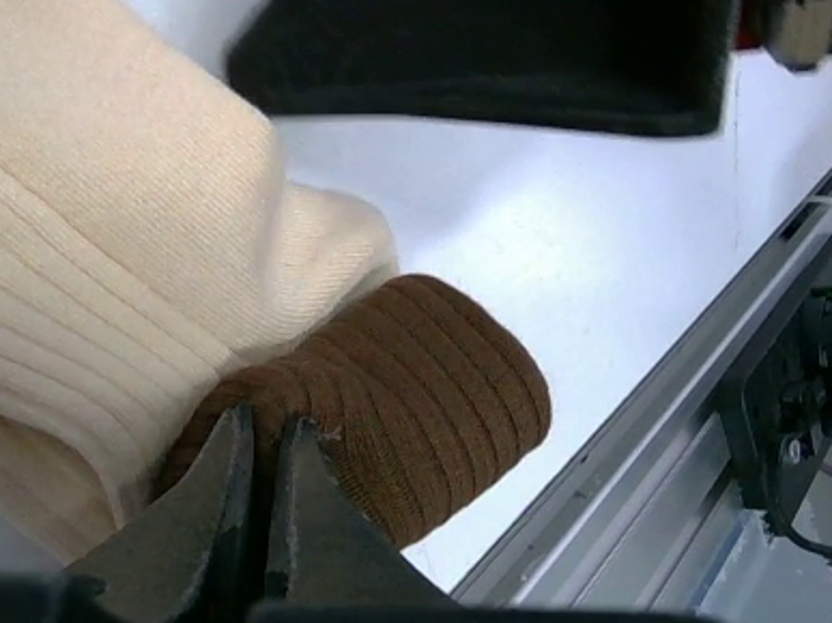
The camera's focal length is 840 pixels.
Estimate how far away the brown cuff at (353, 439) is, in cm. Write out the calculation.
Physical span ≈ 4.2 cm
Opposite edges: (298, 348), (414, 541)
Span in the image = √((414 - 298)² + (541 - 348)²) = 225 px
Depth = focal length · physical span / span in the image = 840 · 4.2 / 225 = 15.7 cm
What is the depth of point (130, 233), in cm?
14.1
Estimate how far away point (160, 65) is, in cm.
14.6
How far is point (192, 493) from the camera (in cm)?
10.4
